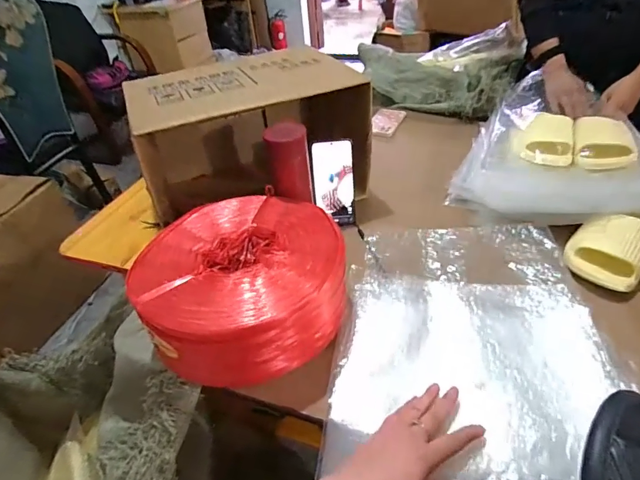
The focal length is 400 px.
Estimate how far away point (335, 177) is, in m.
0.74
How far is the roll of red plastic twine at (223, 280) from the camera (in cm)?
58.5
